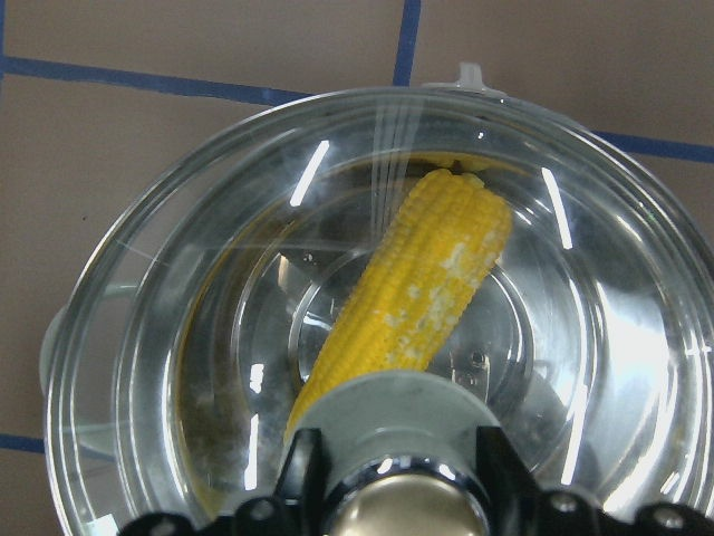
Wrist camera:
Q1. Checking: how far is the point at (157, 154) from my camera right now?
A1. 31.4 cm

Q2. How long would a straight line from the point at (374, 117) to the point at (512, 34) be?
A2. 16.5 cm

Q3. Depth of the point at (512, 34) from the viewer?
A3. 30.5 cm

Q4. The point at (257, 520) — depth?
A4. 10.6 cm

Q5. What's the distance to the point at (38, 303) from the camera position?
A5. 32.5 cm

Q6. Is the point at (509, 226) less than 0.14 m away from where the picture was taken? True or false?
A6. False

